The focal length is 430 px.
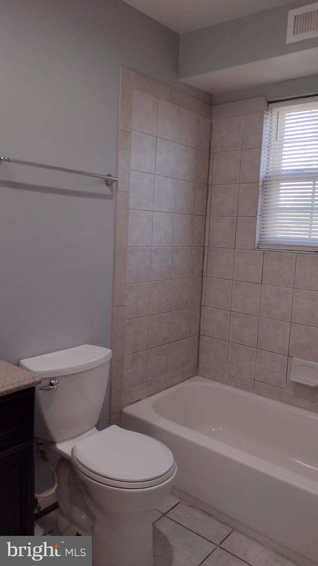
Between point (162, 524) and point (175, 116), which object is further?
point (175, 116)

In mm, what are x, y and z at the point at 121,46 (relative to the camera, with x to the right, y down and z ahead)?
(-186, -1191, 2166)

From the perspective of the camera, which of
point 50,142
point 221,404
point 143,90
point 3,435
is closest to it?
point 3,435

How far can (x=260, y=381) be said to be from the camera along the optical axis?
2.73 meters

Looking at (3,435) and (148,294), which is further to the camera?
(148,294)

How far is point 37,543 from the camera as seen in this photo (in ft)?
5.10

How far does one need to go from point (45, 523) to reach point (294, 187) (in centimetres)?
222

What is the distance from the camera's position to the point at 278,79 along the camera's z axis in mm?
2496

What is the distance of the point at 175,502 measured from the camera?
7.39 ft

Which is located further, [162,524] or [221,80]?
[221,80]

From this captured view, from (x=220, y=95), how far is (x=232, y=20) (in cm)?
56

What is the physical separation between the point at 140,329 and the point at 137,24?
1631 mm

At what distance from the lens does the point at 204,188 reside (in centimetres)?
288

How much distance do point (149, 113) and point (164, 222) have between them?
0.61 meters

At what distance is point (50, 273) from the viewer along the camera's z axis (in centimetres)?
196

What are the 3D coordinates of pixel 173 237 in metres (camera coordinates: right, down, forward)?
(0.09, -0.28, 2.66)

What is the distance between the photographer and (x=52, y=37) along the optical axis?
1.84 meters

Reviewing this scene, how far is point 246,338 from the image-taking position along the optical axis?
2775 millimetres

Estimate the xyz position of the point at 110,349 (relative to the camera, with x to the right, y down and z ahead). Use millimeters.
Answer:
(-244, 336, 2168)

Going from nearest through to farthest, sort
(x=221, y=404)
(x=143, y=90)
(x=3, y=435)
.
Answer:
(x=3, y=435)
(x=143, y=90)
(x=221, y=404)

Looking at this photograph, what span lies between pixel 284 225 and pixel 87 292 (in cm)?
127

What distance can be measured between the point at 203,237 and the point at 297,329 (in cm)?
87

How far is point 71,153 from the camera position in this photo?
1.98 metres
